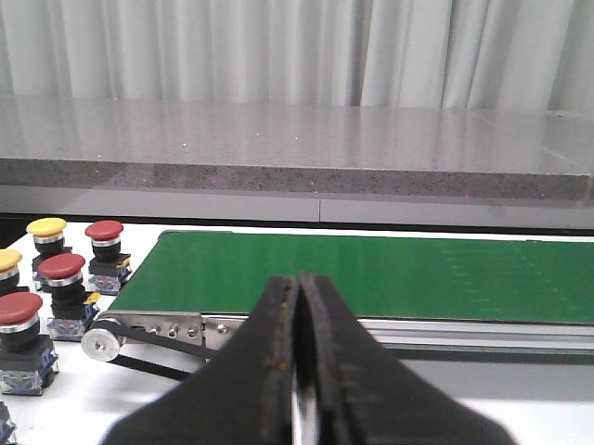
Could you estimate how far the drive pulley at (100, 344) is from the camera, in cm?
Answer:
32.9 cm
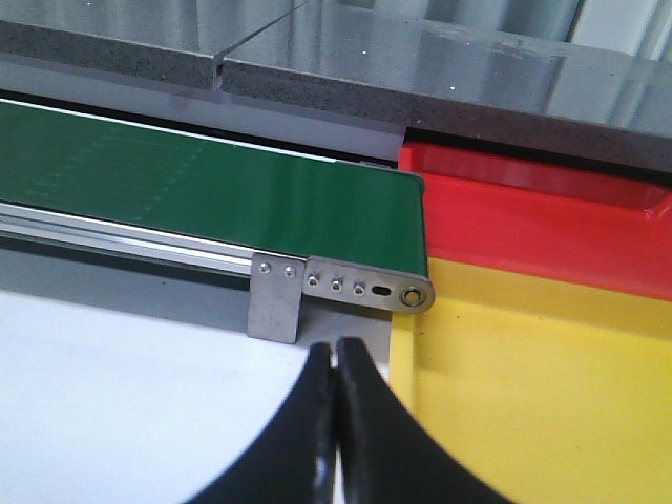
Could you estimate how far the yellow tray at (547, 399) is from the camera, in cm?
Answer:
33.7 cm
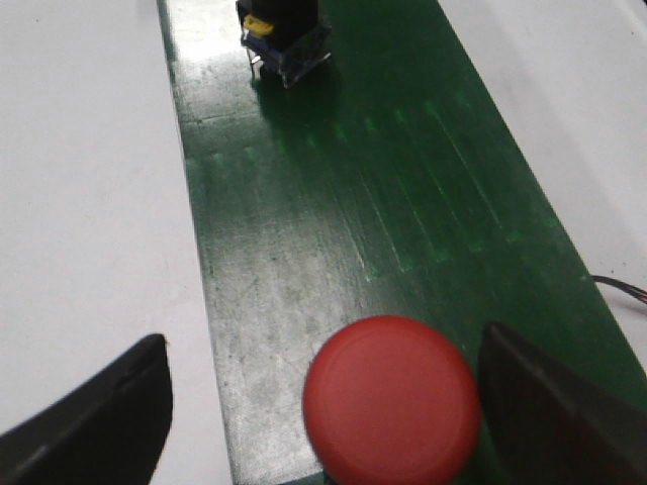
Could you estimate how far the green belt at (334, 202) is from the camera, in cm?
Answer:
21.4 cm
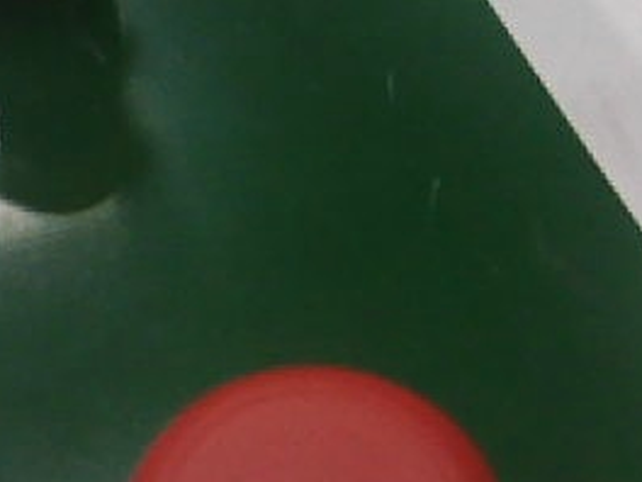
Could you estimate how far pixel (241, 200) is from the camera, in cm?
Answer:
23.8 cm
